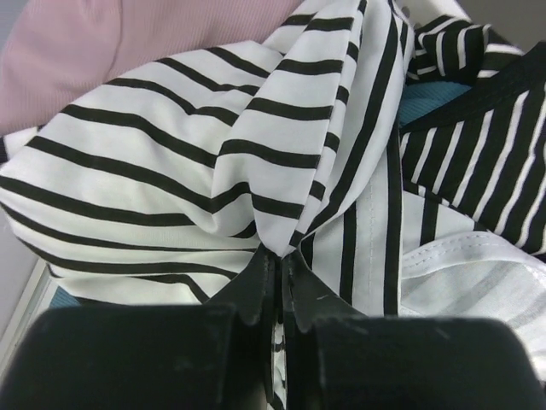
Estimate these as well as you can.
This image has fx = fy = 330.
Which of point (370,296) and point (301,278) is at the greater distance from the camera?
point (370,296)
What's the distance from my viewpoint to point (324,187) (cm)?
about 12.5 cm
depth of point (93,73)
Use cm.
about 17.0 cm
From this vantage point, how far off is point (366,98) (cm)?
about 13.5 cm
